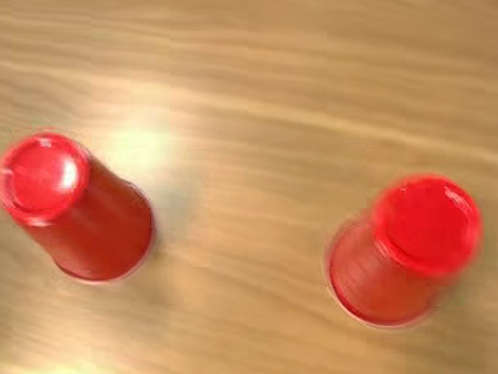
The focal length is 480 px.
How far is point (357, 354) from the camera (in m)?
0.372
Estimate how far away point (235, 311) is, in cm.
38.7
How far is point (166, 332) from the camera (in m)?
0.386
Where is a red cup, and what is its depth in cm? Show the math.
Position in the image: (91, 219)
Endpoints: (38, 243), (109, 171)
Size in the image = sqrt((109 - 38)^2 + (243 - 171)^2) = 101 px
Actual size ≈ 6.9 cm
Depth = focal length * actual size / size in the image = 480 * 6.9 / 101 = 32.8 cm
